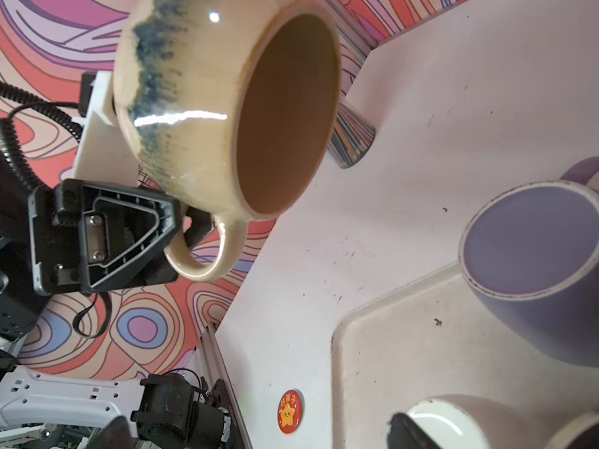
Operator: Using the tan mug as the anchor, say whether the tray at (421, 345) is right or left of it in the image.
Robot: right
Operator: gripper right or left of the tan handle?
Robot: right
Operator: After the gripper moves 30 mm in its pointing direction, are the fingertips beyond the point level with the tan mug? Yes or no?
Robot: No
